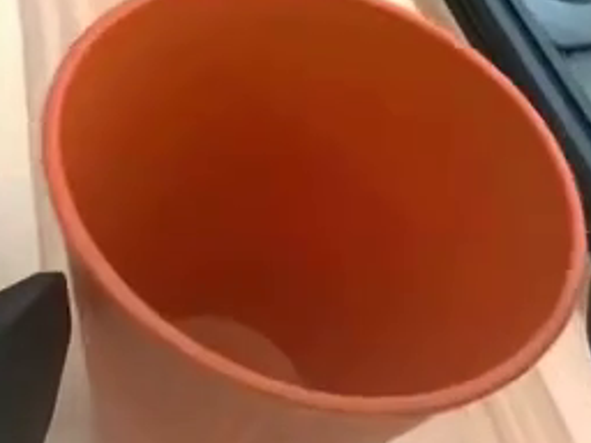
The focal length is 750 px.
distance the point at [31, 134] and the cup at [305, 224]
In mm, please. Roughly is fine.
around 111 millimeters

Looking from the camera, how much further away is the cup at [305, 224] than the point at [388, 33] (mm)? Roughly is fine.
around 35 millimeters

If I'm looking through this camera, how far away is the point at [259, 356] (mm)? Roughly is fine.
around 191 millimeters

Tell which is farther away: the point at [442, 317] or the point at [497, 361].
the point at [442, 317]

